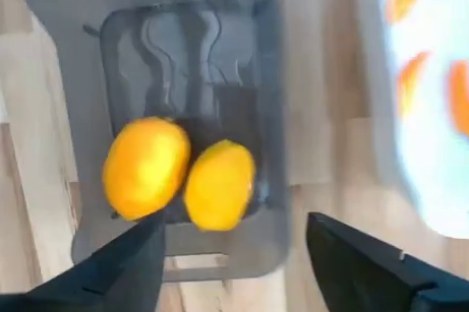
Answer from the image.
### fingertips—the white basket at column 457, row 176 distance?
About 219mm.

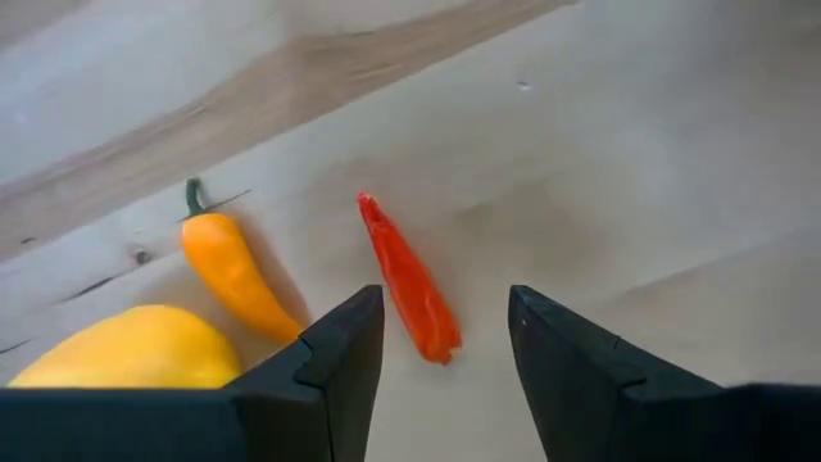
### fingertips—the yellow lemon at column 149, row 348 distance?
About 84mm.

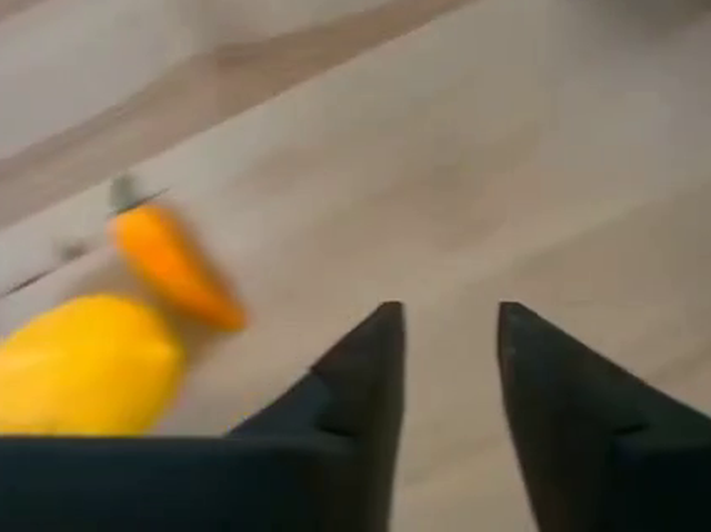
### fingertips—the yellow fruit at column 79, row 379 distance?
About 124mm.

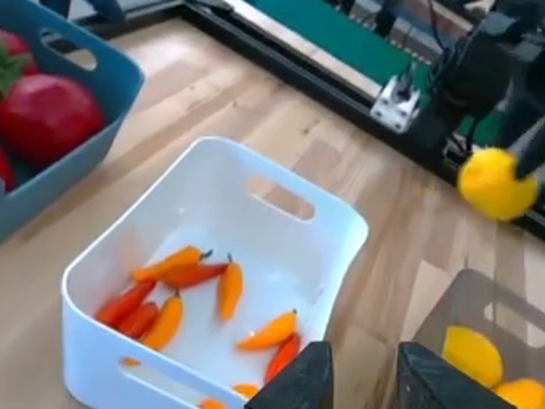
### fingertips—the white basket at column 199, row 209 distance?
About 322mm.

